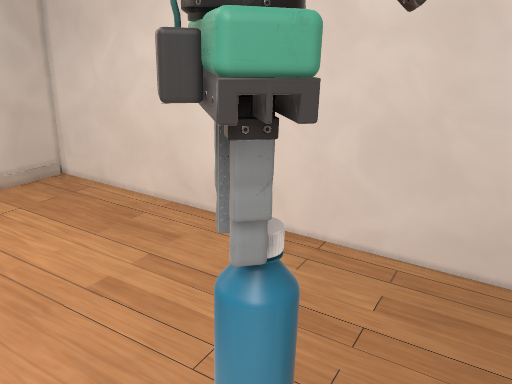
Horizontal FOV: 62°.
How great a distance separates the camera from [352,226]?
7.275ft

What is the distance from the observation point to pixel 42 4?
2985 millimetres

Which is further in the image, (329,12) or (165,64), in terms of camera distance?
(329,12)

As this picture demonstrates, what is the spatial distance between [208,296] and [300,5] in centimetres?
168.3

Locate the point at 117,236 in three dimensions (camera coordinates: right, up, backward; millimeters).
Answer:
(-755, -243, -2314)

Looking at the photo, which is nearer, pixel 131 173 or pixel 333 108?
pixel 333 108

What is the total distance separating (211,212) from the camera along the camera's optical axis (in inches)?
105.55

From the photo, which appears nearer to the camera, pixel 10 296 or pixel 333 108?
pixel 10 296

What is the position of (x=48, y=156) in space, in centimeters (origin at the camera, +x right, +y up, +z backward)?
(-159.6, 27.3, -326.4)

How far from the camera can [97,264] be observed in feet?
6.621

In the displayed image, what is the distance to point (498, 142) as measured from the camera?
1.772 metres

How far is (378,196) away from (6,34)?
2.615 m

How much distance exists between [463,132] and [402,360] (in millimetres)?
996

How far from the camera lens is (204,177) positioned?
2647 millimetres

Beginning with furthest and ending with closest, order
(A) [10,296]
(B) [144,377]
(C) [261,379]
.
1. (A) [10,296]
2. (B) [144,377]
3. (C) [261,379]

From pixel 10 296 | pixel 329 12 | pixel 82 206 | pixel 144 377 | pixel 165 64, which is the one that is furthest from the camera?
pixel 82 206

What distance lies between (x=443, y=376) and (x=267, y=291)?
54.84 inches

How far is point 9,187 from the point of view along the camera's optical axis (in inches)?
119.16

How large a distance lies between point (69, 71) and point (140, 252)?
1.642 metres

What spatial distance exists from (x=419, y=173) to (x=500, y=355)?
823mm

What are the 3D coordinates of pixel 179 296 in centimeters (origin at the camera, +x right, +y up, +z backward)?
(-32.1, -43.9, -178.2)

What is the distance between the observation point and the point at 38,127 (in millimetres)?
3149

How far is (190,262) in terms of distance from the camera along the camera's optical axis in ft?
6.762
